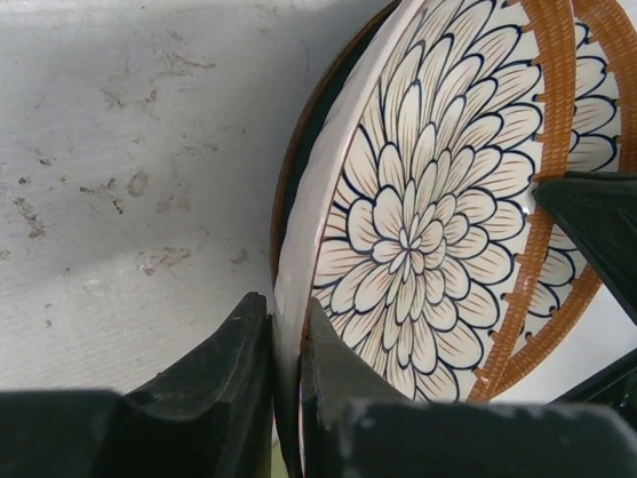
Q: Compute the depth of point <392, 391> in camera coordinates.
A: Depth: 7.8 cm.
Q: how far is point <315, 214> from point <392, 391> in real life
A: My estimate is 4.2 cm.
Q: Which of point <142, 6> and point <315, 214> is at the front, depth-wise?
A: Pretty sure it's point <315, 214>.
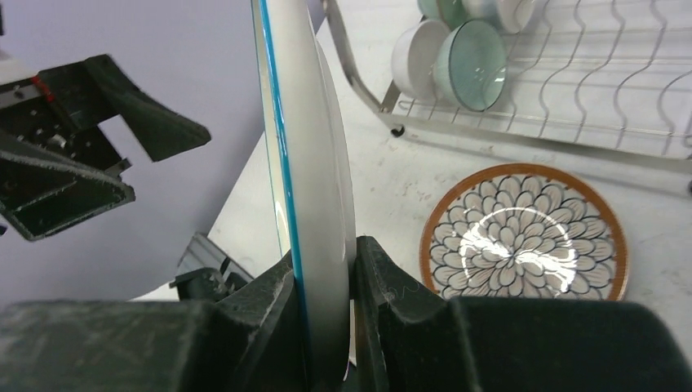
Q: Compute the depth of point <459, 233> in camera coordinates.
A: Depth: 43.9 cm.
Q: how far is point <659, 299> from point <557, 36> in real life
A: My estimate is 35.9 cm.
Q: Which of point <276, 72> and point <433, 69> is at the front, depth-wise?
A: Pretty sure it's point <276, 72>.
